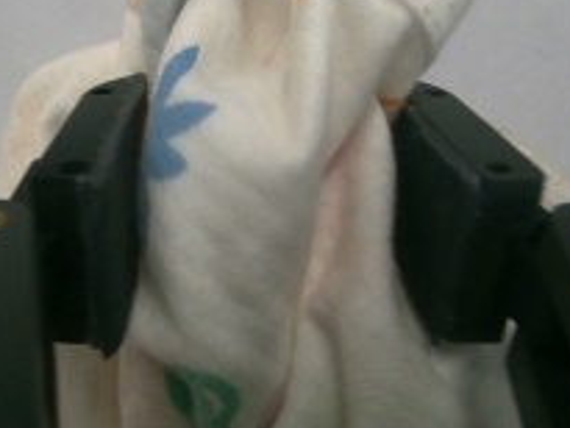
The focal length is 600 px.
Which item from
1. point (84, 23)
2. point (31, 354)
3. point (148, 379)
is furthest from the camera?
point (84, 23)

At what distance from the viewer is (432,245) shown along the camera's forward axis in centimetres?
8.8

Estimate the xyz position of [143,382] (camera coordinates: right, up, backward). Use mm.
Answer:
(-19, -23, -81)

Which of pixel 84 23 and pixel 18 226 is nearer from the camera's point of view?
pixel 18 226

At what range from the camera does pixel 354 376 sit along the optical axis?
87 mm

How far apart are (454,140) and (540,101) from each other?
0.237ft

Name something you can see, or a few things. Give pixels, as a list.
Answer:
- cloth (285,168)

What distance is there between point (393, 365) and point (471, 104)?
0.08 meters

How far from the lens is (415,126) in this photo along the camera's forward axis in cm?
9.2

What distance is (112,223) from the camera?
0.07 meters

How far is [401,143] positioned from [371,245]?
0.68 inches

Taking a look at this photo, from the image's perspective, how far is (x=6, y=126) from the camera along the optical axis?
4.57 inches

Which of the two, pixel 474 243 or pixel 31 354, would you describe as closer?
pixel 31 354

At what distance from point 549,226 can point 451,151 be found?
1.5 centimetres

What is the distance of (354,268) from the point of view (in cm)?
9.0

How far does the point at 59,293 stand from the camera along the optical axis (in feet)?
0.25

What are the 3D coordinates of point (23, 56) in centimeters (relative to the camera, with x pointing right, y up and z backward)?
(-5.7, 3.4, -12.4)

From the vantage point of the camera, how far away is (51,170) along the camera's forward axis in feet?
0.24
